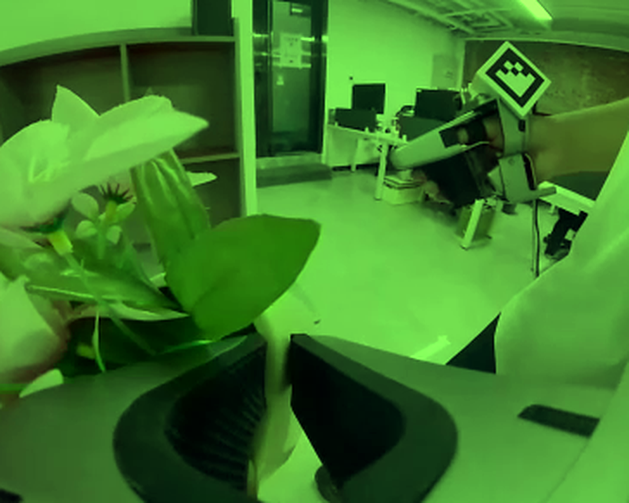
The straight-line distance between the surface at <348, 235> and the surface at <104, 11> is 221 centimeters.
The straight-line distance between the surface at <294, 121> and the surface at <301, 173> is 85 centimeters.
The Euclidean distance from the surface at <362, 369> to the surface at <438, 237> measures 263 centimeters.
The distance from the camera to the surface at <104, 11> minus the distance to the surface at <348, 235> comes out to -201 centimeters.
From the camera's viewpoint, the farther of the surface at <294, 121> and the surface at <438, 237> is the surface at <294, 121>.
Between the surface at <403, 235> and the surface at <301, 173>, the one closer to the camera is the surface at <403, 235>.
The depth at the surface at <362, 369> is 8 centimeters.
